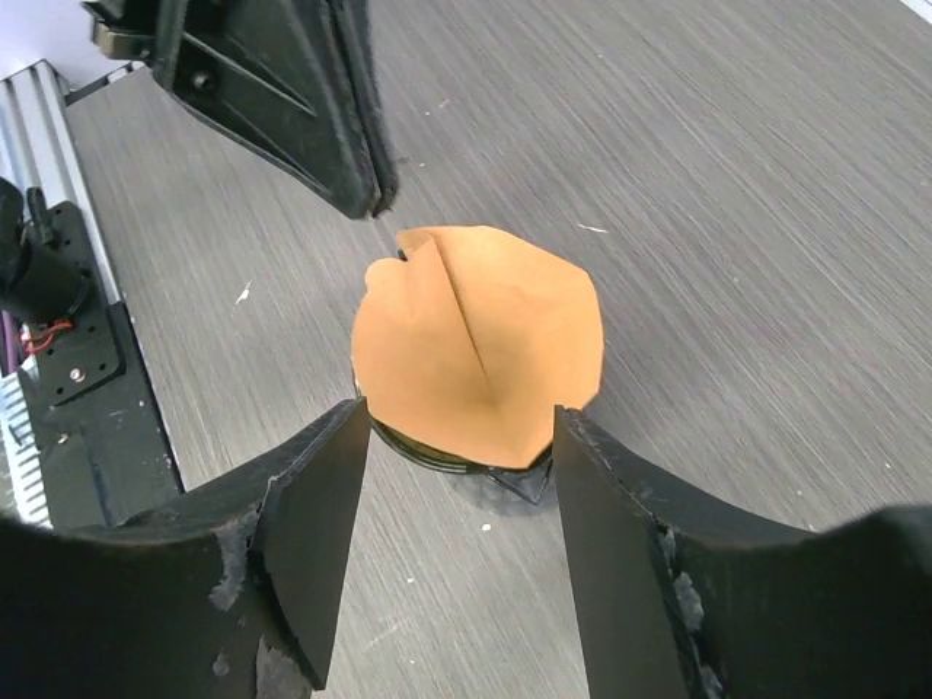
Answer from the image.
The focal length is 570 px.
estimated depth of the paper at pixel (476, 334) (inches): 9.3
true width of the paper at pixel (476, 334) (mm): 102
